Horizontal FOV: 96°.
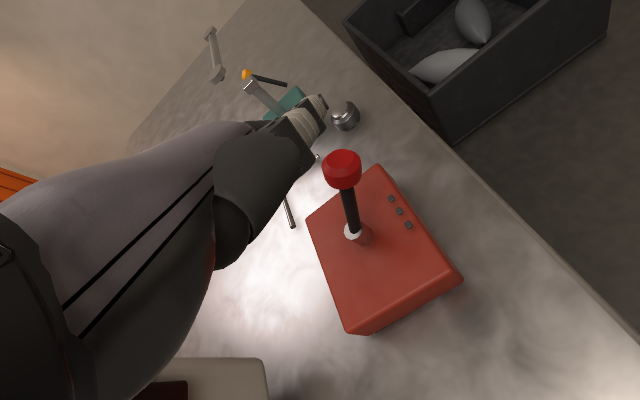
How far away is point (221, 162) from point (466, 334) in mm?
350

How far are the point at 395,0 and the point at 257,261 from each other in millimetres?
1792

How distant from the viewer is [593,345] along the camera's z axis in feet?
0.864

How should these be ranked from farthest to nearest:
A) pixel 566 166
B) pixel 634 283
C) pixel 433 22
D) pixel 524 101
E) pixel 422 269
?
1. pixel 433 22
2. pixel 524 101
3. pixel 566 166
4. pixel 634 283
5. pixel 422 269

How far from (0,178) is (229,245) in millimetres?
4934

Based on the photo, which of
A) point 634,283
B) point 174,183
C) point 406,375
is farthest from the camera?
point 634,283

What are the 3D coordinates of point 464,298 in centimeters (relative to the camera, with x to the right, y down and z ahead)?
(17.1, 11.7, 33.9)

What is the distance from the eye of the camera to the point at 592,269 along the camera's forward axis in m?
0.908

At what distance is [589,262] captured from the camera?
0.919m

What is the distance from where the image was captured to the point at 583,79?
1.142 m

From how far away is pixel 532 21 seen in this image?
39.04 inches

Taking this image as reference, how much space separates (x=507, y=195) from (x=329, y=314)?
1.031 metres

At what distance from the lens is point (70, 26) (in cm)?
283.0

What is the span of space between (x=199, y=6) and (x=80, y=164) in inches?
103.07

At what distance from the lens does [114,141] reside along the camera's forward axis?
375.8 cm

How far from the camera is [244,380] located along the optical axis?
360 millimetres

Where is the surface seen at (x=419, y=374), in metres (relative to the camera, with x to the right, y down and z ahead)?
(0.117, 0.204, 0.336)

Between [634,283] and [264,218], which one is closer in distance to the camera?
[264,218]

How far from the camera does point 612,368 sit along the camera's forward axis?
25.1cm

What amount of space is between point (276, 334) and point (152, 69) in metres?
3.803

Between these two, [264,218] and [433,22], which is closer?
[264,218]

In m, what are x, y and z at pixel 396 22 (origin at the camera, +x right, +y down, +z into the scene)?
(0.474, -1.099, 1.773)

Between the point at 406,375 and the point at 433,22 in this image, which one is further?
the point at 433,22
